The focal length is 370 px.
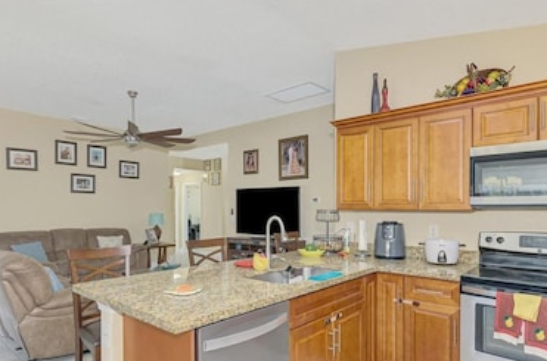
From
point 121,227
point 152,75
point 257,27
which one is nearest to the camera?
point 257,27

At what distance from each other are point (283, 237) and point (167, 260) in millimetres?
4131

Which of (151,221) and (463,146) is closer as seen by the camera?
(463,146)

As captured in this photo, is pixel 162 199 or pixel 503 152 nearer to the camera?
pixel 503 152

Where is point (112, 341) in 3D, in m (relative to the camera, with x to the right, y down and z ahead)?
(-0.81, 0.82, 1.77)

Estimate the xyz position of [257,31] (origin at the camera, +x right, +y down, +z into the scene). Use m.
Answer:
(-0.15, -1.28, 3.33)

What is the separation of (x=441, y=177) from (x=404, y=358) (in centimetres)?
141

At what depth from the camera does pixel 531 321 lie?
2.02m

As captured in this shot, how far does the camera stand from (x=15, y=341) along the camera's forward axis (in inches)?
128

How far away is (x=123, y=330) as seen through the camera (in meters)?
1.78

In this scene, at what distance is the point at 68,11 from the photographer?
9.80ft

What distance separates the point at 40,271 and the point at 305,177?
12.6 feet

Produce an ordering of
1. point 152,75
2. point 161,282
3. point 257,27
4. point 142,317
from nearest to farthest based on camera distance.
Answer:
point 142,317
point 161,282
point 257,27
point 152,75

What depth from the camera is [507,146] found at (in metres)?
2.60

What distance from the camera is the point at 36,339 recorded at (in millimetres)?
2943

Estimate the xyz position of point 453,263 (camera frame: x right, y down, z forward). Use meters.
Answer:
(1.38, 0.65, 2.78)

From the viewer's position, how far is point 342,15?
9.79 feet

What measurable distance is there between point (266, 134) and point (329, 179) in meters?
1.61

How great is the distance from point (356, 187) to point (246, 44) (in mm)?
1709

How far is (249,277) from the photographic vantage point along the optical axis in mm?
2265

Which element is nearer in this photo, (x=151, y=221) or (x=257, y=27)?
(x=257, y=27)

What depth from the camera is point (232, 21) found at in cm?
315

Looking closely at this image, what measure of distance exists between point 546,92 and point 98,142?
21.7ft
